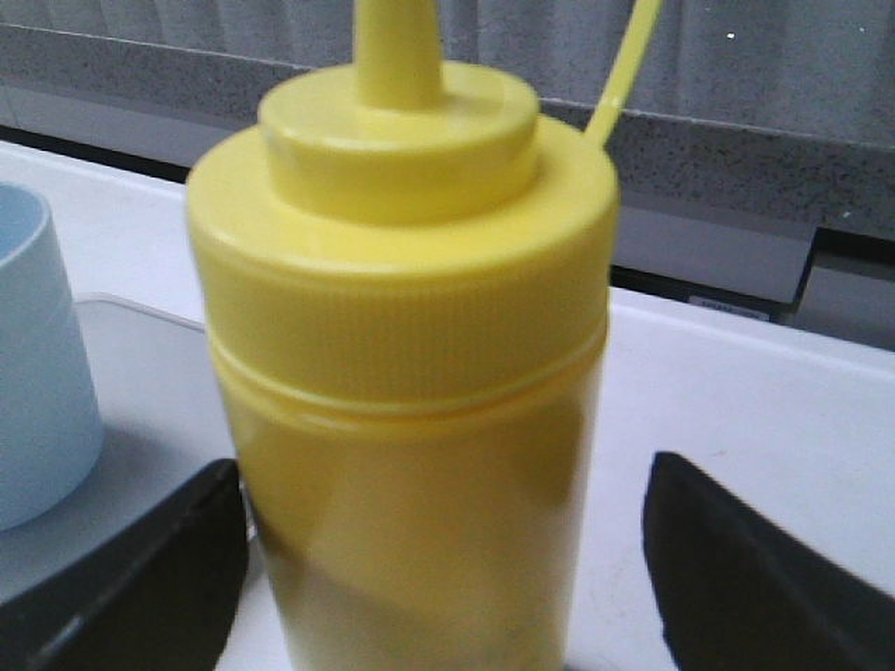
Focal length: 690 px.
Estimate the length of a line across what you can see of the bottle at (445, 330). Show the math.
Real size ~ 6.1 cm
Endpoints: (205, 295), (605, 354)
Size in the image = sqrt((605 - 205)**2 + (354 - 295)**2) = 404 px
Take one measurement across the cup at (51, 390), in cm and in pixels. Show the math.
Real size ~ 8.6 cm
Endpoints: (51, 217), (51, 508)
Size in the image = 508 - 217 = 291 px
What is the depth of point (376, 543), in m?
0.098
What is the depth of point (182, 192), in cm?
48.4
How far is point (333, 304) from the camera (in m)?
0.077
